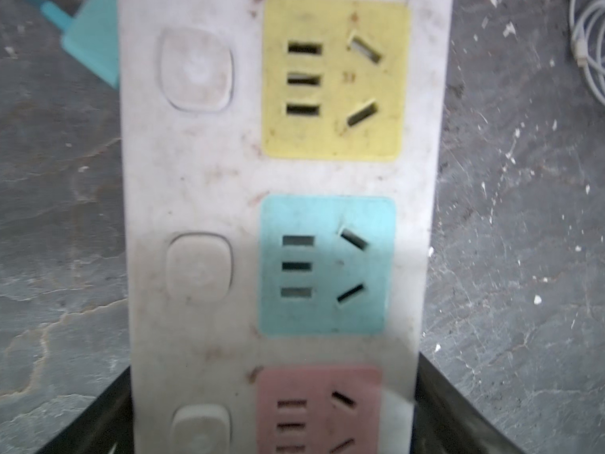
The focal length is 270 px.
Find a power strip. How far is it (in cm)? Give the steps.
Pixel: (284, 86)
Opposite edges: (126, 222), (430, 222)
Span in the image = 430 - 126 = 304 px
True span ≈ 7.5 cm
Depth = focal length · true span / span in the image = 270 · 7.5 / 304 = 6.7 cm
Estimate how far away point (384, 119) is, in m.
0.06
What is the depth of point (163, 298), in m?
0.06
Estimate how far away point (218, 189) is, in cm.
6.3
